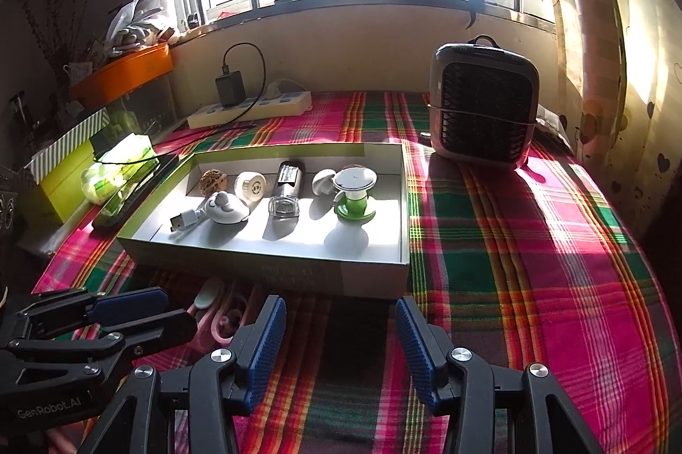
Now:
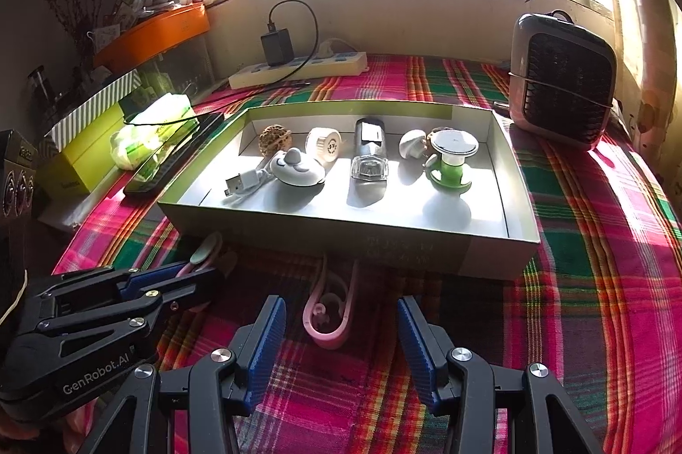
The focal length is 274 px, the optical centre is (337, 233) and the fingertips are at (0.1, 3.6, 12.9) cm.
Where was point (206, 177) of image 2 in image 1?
[158, 215]
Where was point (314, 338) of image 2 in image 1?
[219, 342]
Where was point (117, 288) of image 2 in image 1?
[85, 310]
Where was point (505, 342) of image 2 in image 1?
[387, 354]
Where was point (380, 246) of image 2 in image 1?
[274, 273]
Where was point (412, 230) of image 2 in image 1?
[300, 259]
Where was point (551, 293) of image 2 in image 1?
[440, 310]
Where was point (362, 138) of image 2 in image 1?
[278, 180]
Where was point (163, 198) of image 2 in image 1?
[122, 234]
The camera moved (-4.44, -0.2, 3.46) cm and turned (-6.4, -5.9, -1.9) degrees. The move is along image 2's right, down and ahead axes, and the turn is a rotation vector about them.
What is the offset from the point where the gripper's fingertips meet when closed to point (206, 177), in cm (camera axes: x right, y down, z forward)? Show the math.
In image 1: (158, 215)
Lens distortion: too large to triangulate
Depth by eye ~ 21.7 cm
Right of the camera ~ -11.4 cm
Down from the camera ~ -4.9 cm
From the fingertips = (right, down, depth) - fingertips = (-11.4, -4.9, 21.7) - (0.1, 3.6, 12.9) = (-11.5, -8.5, 8.8) cm
Between the fingers? no
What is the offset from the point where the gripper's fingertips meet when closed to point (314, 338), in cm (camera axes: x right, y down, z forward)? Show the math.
In image 1: (219, 342)
Lens distortion: too large to triangulate
Depth by eye ~ 11.5 cm
Right of the camera ~ -1.0 cm
Down from the camera ~ 4.7 cm
From the fingertips = (right, down, depth) - fingertips = (-1.0, 4.7, 11.5) - (0.1, 3.6, 12.9) = (-1.1, 1.1, -1.4) cm
Between the fingers? yes
